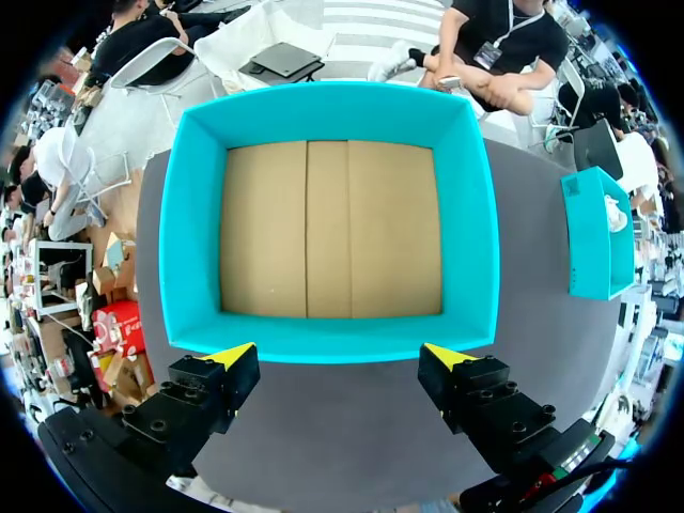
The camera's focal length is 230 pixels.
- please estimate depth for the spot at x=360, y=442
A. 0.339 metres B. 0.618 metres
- A
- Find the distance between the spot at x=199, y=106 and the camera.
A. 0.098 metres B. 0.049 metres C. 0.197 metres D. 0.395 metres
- C
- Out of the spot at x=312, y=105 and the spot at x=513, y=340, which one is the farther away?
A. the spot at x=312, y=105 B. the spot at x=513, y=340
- B
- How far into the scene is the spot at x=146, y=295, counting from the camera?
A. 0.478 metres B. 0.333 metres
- B
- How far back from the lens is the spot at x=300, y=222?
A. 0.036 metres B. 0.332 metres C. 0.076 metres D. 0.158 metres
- B
